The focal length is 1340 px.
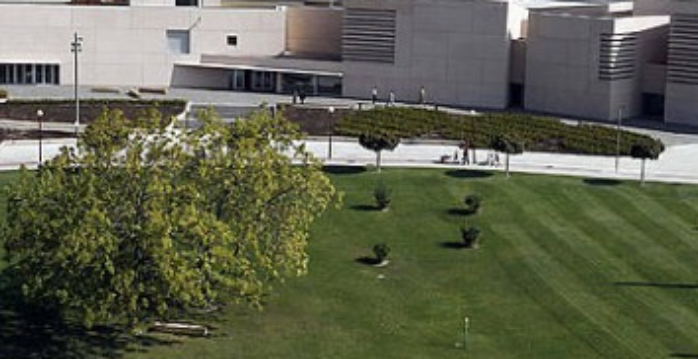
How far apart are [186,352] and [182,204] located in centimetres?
437

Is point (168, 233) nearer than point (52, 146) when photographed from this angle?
Yes

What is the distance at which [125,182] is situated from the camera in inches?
1522

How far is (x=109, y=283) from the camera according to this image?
37.8 m

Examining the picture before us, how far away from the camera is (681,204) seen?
56.4 m

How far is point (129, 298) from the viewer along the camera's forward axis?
3762 centimetres

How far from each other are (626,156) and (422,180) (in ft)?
37.8

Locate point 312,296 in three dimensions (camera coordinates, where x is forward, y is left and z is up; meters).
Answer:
(44.58, 1.21, -3.88)

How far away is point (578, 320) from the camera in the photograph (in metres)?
42.5

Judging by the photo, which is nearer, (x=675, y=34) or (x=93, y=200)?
(x=93, y=200)

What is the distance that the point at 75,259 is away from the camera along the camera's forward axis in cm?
3732

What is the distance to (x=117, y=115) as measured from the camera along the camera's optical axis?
40.6 m

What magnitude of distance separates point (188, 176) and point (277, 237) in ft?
10.9

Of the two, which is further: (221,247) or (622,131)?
(622,131)

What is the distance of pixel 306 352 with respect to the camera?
39548 mm

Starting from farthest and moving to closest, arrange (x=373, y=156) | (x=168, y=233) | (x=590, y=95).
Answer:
1. (x=590, y=95)
2. (x=373, y=156)
3. (x=168, y=233)

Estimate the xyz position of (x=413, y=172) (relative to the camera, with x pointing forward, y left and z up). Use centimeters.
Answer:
(6165, -294, 32)

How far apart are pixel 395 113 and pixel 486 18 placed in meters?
9.73

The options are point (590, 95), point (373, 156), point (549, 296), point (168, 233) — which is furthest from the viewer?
point (590, 95)

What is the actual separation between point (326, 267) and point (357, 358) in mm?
8920

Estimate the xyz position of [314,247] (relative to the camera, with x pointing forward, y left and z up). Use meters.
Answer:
(49.85, 1.28, -2.52)

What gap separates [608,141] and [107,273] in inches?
1410

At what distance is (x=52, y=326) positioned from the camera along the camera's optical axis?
40.7 meters
